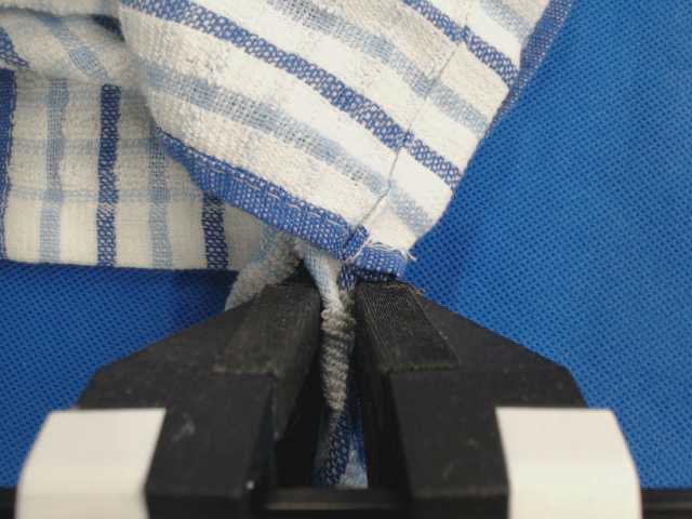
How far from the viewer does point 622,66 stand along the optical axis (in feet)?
0.499

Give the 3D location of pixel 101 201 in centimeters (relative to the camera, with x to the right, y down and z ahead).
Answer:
(-5.5, -1.3, 16.2)

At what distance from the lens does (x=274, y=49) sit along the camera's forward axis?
0.140 meters

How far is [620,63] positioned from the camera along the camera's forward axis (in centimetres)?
15.2

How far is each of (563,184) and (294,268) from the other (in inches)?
2.43

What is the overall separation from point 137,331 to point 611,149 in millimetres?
112

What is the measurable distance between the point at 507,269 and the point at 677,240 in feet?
0.123

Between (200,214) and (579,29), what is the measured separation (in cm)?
9.6

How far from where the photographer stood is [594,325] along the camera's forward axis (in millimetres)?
144

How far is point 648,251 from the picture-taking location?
148 mm

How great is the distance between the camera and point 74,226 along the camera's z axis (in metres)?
0.162

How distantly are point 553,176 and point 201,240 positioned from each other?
82 mm

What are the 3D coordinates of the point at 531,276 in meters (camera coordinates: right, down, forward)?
(0.043, 0.005, 0.148)

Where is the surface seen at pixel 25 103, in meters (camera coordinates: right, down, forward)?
(-0.073, -0.036, 0.161)

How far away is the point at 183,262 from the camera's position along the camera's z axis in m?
0.164

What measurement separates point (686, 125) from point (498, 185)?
4.3cm

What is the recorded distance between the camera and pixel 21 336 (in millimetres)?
153

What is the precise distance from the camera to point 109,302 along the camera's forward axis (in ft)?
0.510
